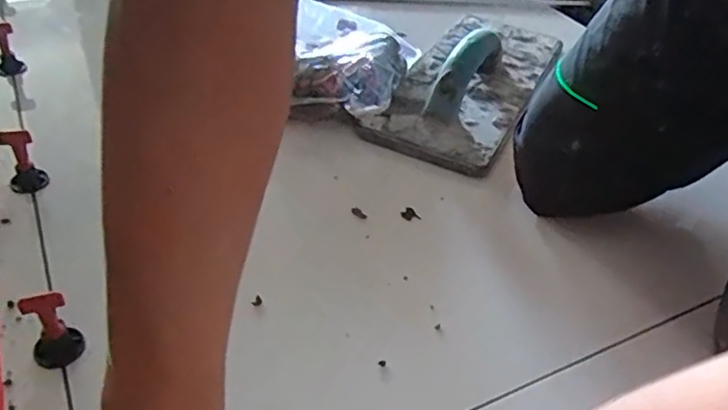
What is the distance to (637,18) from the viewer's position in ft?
1.496

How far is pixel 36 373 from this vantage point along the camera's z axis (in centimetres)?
38.8

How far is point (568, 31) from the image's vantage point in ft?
3.097

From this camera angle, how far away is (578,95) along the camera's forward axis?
1.582 feet

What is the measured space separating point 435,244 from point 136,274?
0.307 m

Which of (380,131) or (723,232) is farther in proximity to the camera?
(723,232)

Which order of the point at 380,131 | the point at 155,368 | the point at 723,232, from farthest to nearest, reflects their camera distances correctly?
the point at 723,232, the point at 380,131, the point at 155,368

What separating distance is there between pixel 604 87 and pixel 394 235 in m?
0.201

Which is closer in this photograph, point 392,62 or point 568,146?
point 568,146

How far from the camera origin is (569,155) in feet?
1.575

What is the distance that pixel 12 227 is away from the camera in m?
0.489

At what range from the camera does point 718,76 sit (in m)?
0.417

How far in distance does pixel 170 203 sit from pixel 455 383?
24.3cm

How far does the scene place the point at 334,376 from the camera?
1.330 feet

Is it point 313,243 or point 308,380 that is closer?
point 308,380

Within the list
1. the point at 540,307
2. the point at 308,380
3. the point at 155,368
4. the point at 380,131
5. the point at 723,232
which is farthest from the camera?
the point at 723,232

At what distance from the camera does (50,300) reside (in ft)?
1.230

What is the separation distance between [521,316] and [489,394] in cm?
8.6

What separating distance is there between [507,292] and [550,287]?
0.041 meters

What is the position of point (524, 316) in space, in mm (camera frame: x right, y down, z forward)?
(124, 86, 468)

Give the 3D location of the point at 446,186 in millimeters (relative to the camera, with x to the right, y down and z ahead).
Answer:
(78, -17, 568)

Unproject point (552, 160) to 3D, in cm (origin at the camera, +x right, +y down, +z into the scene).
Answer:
(15.3, -3.6, 49.2)

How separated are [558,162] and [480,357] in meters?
0.171
